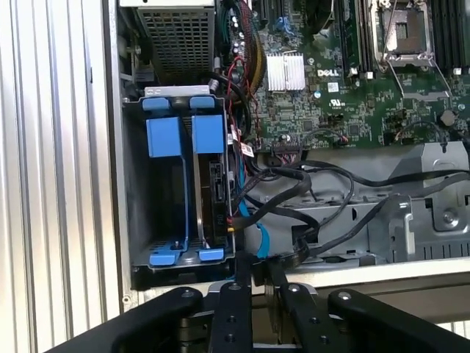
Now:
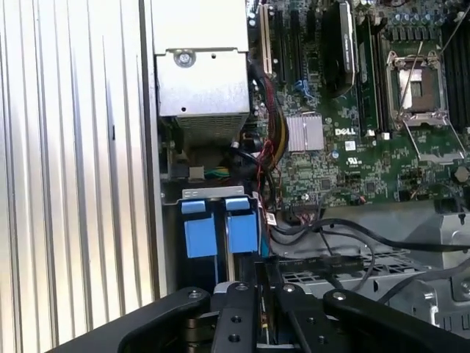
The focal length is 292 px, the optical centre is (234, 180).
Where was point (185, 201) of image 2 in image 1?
[147, 98]
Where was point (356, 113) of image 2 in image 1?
[339, 54]
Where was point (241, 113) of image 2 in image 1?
[207, 7]
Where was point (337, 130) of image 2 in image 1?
[319, 71]
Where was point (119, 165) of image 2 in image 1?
[96, 105]
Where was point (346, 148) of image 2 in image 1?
[329, 90]
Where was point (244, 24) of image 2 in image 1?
out of view
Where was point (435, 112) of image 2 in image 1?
[421, 54]
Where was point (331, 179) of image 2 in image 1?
[313, 121]
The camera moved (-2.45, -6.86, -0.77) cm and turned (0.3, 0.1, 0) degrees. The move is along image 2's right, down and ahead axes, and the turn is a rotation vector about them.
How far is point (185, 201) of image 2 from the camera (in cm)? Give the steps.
Same point in image 1: (147, 98)
Lens distortion: small
With the camera's turn undone = (147, 98) rotated by (-0.3, -0.1, 0) degrees = (147, 100)
Shift in y = 100 - 201 = -101 px
Pixels from centre = 100 - 180 = -80 px
Depth = (focal length * move down - pixels from centre * move ahead) / shift = (292 * (-6.86) - (-80) * (-0.77)) / (-101) = (-2003.12 - 61.6) / (-101) = -2064.72 / (-101) = 20.4 cm
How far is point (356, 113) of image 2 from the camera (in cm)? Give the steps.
Same point in image 1: (339, 54)
Lens distortion: small
With the camera's turn undone = (339, 54) rotated by (-0.3, -0.1, 0) degrees = (338, 56)
Shift in y = 56 - 113 = -57 px
Pixels from centre = 56 - 180 = -124 px
Depth = (focal length * move down - pixels from centre * move ahead) / shift = (292 * (-6.86) - (-124) * (-0.77)) / (-57) = (-2003.12 - 95.48) / (-57) = -2098.6 / (-57) = 36.8 cm
